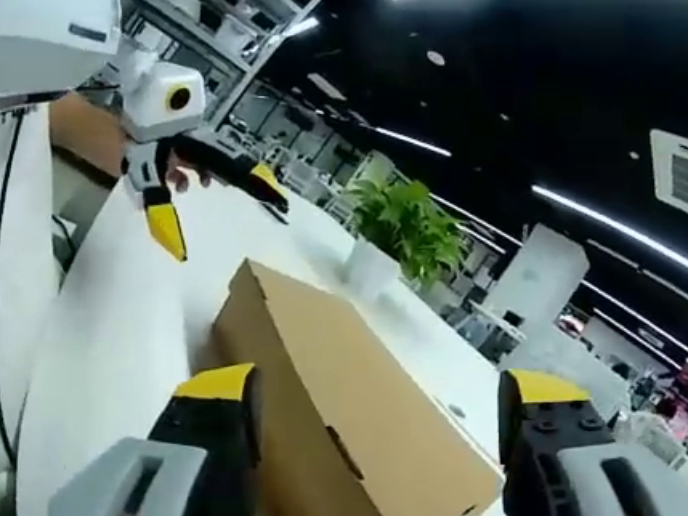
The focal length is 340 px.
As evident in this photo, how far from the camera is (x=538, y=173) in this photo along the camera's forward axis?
3544 mm

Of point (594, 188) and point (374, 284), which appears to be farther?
point (594, 188)

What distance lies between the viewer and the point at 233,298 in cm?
33.9

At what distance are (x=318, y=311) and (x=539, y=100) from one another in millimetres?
3047

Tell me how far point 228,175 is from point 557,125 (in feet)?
10.560

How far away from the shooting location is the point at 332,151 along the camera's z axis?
204.84 inches

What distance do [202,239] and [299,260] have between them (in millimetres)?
298

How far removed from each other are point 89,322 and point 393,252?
0.715 m

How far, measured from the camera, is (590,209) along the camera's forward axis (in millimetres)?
3097

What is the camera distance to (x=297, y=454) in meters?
0.191

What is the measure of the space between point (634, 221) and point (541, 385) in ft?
13.253

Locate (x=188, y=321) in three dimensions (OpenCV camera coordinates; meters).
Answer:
(-0.168, 0.071, 0.334)

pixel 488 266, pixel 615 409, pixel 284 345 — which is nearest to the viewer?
pixel 284 345

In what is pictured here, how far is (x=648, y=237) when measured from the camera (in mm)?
2520

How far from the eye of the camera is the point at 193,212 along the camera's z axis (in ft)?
1.998

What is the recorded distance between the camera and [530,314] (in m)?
4.288

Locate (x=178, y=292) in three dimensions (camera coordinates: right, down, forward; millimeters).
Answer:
(-196, 45, 366)

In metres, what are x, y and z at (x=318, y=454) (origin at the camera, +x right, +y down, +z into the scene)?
(-0.017, 0.118, 0.177)

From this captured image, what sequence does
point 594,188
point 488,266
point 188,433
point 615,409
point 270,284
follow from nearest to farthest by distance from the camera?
point 188,433 → point 270,284 → point 615,409 → point 594,188 → point 488,266

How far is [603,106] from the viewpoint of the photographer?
1815mm

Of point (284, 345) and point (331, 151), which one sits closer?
point (284, 345)

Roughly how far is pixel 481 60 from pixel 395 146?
2620 millimetres

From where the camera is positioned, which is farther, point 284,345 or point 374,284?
point 374,284
